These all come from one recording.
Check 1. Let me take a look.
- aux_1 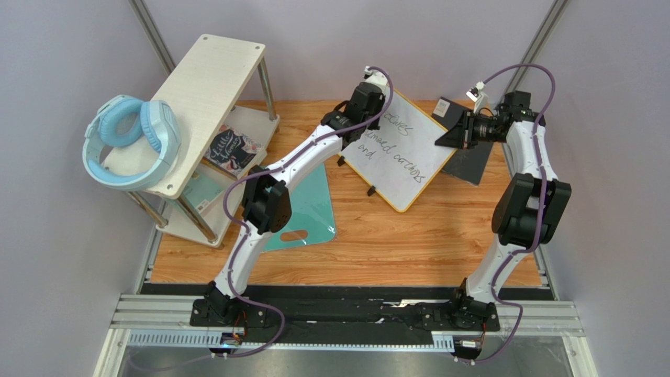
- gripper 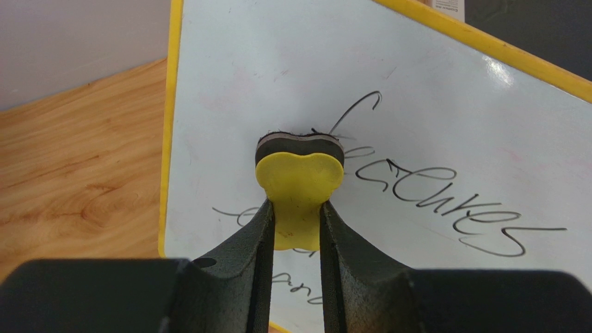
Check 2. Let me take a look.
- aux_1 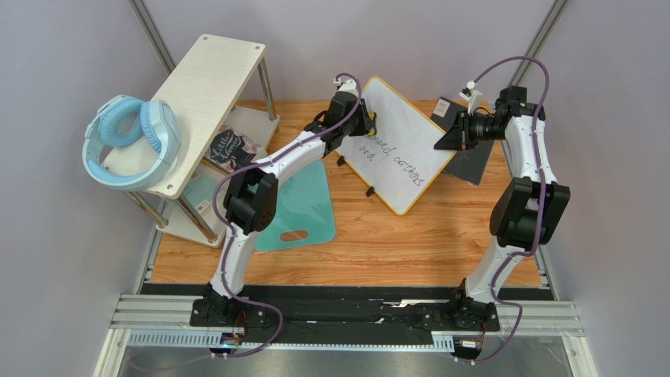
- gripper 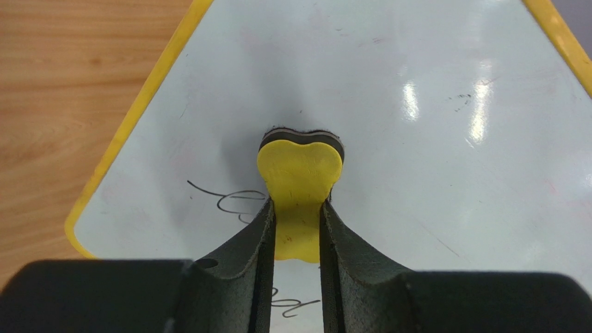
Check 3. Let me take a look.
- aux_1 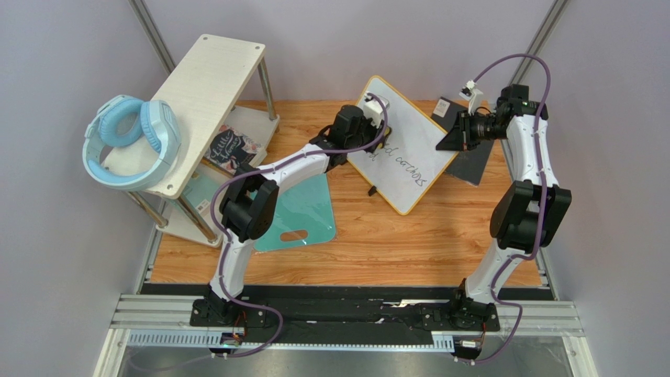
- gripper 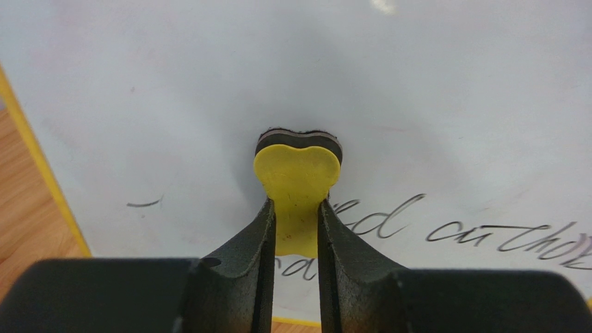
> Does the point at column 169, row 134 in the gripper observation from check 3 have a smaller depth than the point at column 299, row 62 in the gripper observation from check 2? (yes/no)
No
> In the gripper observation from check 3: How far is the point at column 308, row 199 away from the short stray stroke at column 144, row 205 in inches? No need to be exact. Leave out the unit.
4
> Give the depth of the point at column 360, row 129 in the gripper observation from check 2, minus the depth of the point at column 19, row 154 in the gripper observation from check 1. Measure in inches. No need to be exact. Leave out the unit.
-8
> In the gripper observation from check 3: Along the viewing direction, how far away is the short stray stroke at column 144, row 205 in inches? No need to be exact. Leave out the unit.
7
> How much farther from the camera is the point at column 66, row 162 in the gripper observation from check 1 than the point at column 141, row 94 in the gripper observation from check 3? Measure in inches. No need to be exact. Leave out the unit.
8
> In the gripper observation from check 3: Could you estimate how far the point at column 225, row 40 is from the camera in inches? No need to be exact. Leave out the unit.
4
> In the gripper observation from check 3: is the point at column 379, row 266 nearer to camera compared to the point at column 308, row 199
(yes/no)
Yes
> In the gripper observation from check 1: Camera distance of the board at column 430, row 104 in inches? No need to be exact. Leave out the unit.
5
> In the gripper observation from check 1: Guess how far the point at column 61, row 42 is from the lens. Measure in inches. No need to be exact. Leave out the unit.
12
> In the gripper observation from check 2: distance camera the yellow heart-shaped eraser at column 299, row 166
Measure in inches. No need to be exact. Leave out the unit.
5
